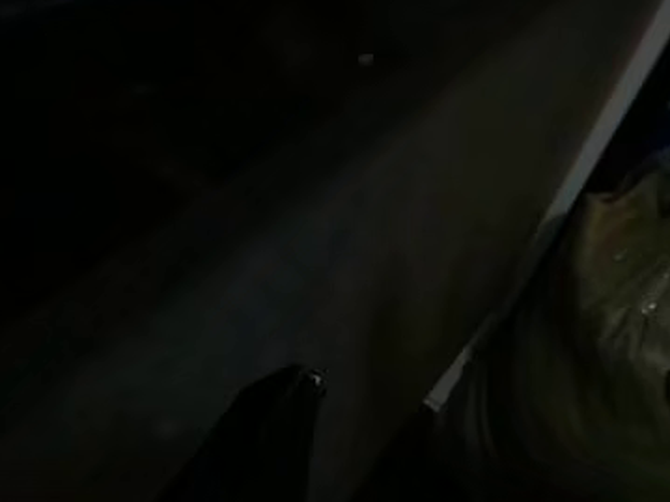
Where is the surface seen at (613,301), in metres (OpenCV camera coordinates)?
(0.260, 0.046, 0.685)

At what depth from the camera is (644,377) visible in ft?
2.13

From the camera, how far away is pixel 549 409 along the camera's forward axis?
729mm

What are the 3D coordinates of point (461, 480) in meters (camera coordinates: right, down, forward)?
(0.144, 0.263, 0.845)

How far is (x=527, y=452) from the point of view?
2.507 feet

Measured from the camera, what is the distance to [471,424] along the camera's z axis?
838 mm

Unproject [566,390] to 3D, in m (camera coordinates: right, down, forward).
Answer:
(0.224, 0.136, 0.712)

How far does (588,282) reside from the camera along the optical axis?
0.71 m

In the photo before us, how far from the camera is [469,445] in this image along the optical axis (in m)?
0.83

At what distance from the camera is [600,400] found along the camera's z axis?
26.84 inches

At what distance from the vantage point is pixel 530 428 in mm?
755

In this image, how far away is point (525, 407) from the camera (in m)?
0.76
